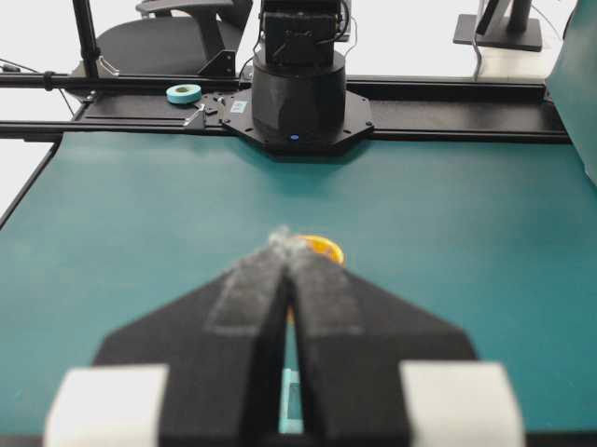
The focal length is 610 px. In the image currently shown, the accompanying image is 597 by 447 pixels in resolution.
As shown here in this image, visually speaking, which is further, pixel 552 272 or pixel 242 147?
pixel 242 147

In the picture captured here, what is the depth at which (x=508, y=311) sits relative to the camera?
1.519 feet

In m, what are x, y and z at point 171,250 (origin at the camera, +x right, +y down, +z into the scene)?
(-0.107, 0.016, 0.523)

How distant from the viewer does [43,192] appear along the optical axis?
60.0 cm

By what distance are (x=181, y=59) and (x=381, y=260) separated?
97.9cm

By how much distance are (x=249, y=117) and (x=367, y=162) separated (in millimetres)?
144

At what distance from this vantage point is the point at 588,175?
63.7 cm

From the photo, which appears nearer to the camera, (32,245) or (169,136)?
(32,245)

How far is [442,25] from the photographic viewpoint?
3.748 ft

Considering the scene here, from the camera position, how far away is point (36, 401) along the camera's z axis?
1.275ft

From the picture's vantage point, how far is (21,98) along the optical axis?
2.620 feet

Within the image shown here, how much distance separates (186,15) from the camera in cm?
166.0

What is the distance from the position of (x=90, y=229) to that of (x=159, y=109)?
0.260 metres

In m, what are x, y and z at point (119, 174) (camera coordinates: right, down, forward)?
(-0.182, -0.060, 0.629)

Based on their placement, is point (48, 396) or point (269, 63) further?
point (269, 63)

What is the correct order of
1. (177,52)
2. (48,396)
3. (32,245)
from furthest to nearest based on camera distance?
(177,52), (32,245), (48,396)

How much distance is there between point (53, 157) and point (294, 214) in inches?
11.16

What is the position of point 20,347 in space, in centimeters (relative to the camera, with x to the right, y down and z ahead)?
(-19.2, 8.1, 42.5)

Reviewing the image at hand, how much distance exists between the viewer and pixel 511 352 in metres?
0.426

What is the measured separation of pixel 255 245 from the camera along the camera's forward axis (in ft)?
1.734

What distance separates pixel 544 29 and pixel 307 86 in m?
0.750

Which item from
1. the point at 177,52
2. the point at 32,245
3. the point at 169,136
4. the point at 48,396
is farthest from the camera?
the point at 177,52
